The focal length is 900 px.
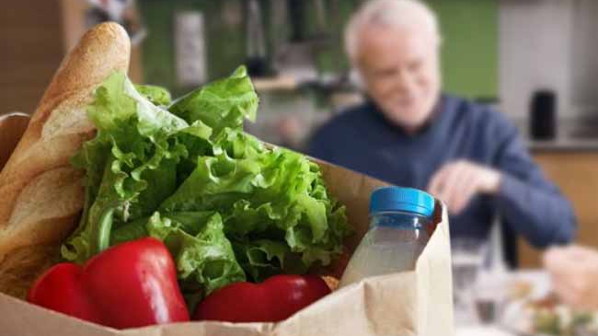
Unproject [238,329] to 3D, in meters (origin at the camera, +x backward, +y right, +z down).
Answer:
(-0.42, -0.03, 0.07)

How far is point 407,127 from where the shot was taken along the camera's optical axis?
2.56 metres

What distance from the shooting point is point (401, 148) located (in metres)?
2.58

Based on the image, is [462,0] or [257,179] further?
[462,0]

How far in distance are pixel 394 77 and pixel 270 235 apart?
1.89m

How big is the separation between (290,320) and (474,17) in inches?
133

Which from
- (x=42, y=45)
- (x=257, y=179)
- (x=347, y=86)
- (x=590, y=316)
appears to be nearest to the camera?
(x=257, y=179)

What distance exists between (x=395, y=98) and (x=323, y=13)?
4.03 feet

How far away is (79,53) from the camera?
62cm

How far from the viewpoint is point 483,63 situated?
3.66 meters

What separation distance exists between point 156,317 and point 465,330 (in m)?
1.11

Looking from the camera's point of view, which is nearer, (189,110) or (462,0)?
(189,110)

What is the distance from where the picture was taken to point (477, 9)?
3642mm

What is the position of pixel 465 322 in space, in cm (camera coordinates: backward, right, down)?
(-168, 31, 29)

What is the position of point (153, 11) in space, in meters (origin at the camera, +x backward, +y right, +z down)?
(-3.74, -0.58, -0.62)

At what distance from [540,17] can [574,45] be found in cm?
18

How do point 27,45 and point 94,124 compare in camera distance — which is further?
point 27,45

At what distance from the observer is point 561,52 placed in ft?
11.8

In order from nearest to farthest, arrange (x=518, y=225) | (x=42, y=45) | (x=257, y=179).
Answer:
1. (x=257, y=179)
2. (x=518, y=225)
3. (x=42, y=45)

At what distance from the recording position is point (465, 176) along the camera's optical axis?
2124 mm

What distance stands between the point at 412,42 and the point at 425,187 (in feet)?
1.32

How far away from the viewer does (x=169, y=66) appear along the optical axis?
3759 millimetres

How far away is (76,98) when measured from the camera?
1.97ft
